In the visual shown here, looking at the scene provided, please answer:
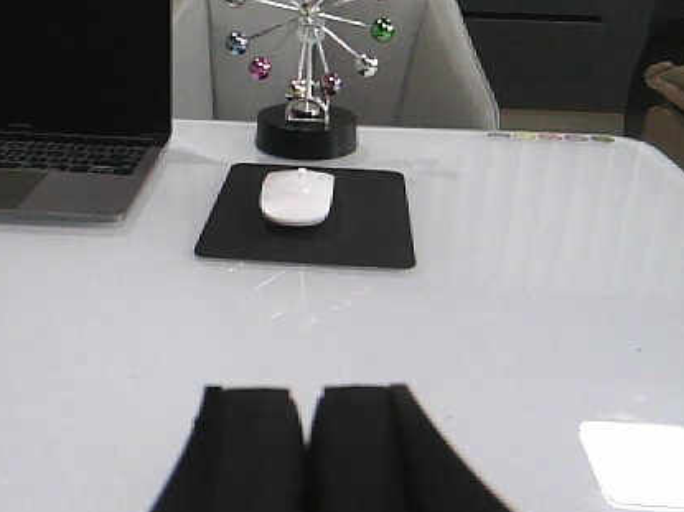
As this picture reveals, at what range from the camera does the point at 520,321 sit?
0.532 metres

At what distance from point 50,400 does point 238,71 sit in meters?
0.683

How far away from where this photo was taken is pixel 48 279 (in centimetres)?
54.3

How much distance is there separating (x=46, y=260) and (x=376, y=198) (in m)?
0.282

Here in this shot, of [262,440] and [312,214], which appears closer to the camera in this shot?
[262,440]

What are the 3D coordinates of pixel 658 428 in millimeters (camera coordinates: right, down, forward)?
(164, 90, 439)

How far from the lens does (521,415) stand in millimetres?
442

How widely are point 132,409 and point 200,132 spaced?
474 mm

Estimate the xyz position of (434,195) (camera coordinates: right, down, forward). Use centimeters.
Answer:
(8.2, -5.4, 72.5)

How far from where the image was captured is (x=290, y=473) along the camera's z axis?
95 millimetres

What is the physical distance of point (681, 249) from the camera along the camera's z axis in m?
0.647

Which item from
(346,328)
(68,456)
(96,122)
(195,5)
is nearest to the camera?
(68,456)

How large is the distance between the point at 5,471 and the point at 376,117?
0.748 m

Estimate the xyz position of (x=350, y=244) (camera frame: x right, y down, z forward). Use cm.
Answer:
(0.6, -0.9, 61.8)

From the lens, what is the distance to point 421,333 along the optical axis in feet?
1.674

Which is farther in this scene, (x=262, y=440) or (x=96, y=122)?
(x=96, y=122)

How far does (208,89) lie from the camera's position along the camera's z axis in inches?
40.84

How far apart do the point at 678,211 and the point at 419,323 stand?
1.047 ft

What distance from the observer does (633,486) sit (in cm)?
39.8

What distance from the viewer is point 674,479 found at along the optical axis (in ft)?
1.329

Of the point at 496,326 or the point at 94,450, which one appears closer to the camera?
the point at 94,450

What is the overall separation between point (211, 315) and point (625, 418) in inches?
9.74

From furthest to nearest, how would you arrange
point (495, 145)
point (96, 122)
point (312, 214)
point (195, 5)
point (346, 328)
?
point (195, 5) > point (495, 145) > point (96, 122) > point (312, 214) > point (346, 328)
